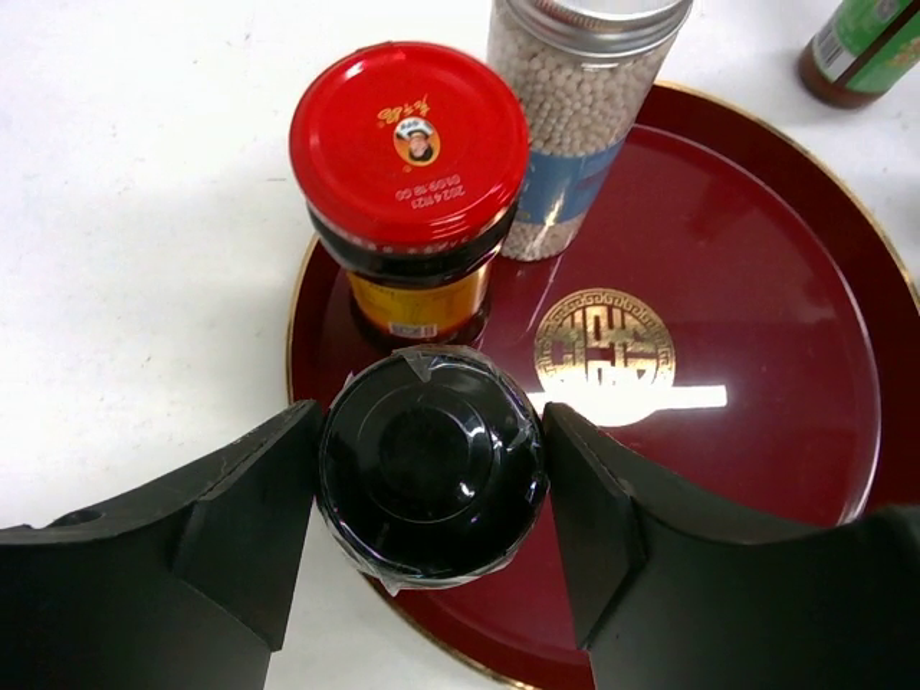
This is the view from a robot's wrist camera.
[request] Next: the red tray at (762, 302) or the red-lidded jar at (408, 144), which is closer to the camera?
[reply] The closer one is the red-lidded jar.
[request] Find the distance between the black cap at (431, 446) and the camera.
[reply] Approximately 125mm.
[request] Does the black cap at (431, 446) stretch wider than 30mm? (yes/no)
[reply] Yes.
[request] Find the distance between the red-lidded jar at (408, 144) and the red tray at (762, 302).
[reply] Straight line: 224mm.
